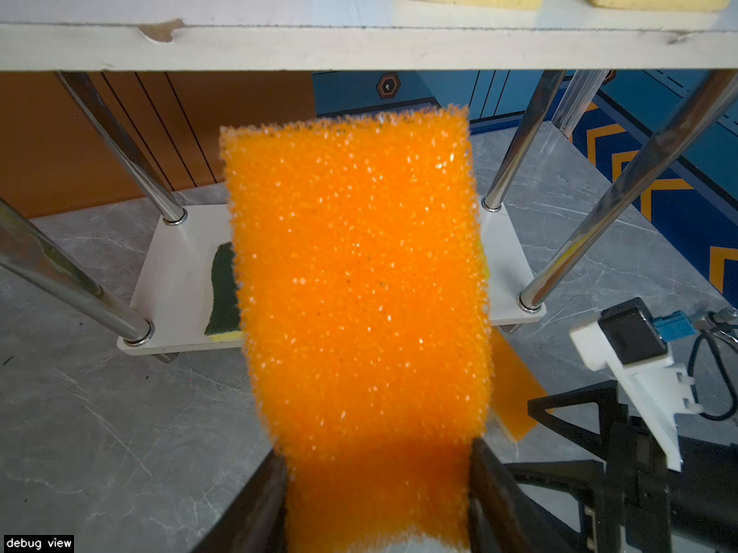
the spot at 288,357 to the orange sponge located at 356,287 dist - 2.4 centimeters
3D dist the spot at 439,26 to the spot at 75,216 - 64.0 centimeters
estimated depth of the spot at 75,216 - 51.9 centimeters
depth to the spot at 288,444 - 8.1 centimeters
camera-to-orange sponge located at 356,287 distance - 8.2 centimeters
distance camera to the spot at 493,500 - 7.2 centimeters
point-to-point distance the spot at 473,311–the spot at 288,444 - 5.9 centimeters
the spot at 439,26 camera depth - 12.5 centimeters
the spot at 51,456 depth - 35.2 centimeters
